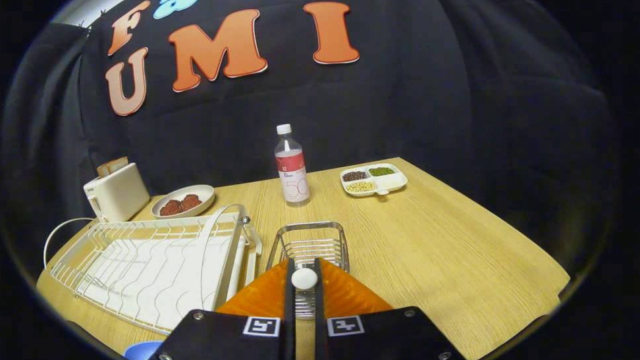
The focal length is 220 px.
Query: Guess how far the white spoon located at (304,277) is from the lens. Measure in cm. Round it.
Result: Approximately 11 cm.
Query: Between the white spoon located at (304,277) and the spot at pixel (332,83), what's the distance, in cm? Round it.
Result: Approximately 64 cm.
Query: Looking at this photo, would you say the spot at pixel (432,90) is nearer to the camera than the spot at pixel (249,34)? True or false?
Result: False.
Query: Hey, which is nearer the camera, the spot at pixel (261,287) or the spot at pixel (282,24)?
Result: The spot at pixel (261,287).
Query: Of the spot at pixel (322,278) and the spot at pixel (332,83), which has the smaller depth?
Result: The spot at pixel (322,278).
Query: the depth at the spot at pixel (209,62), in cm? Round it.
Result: Approximately 53 cm.
